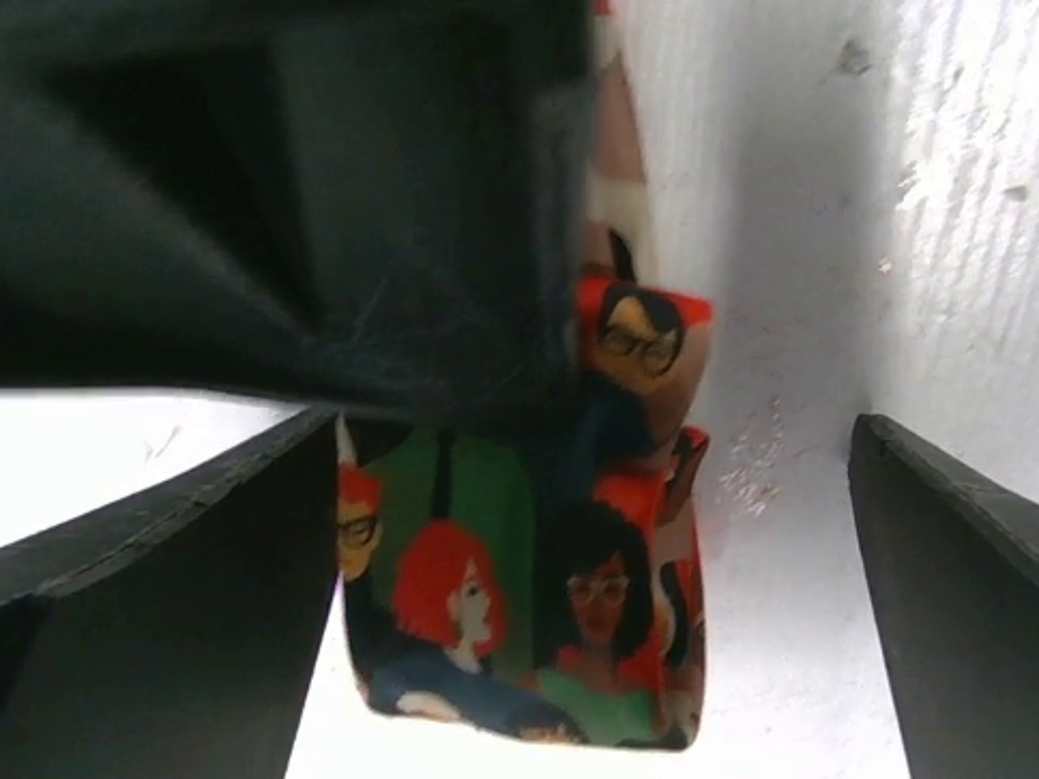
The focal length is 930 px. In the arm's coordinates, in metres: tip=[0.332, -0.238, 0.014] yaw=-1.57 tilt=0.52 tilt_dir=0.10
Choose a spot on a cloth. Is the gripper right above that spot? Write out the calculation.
Cloth: pixel (520, 548)
Where the gripper would land: (600, 430)
Gap right in the picture ~ -0.006 m
Gap up in the picture ~ 0.006 m (measured in the arm's xy plane; from this camera angle, the point appears below the landing spot)
Picture right, in the arm's axes = (cos(yaw), sin(yaw)) = (cos(-1.57), sin(-1.57)) = (0.001, -1.000)
Picture up, in the arm's axes = (-sin(yaw), cos(yaw)) = (1.000, 0.001)
Move = gap right * picture right + gap up * picture up = -0.006 * (0.001, -1.000) + 0.006 * (1.000, 0.001) = (0.006, 0.006) m
Target = tip + move = (0.332, -0.238) + (0.006, 0.006) = (0.338, -0.232) m
Distance to move = sqrt(0.006**2 + 0.006**2) = 0.008 m
Lined up (within 0.02 m)? 0.008 < 0.02, so yes
